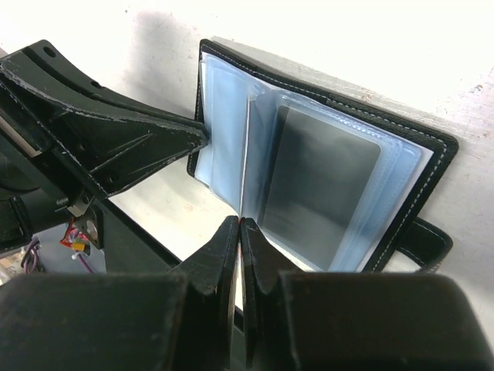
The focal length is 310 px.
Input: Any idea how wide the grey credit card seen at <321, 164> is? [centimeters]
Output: Approximately 5.5 cm.
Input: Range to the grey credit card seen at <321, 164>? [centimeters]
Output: That's 16.1 cm.
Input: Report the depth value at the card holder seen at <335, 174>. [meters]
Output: It's 0.158 m away.
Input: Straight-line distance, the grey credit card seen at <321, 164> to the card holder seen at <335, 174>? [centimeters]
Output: Roughly 0.9 cm.
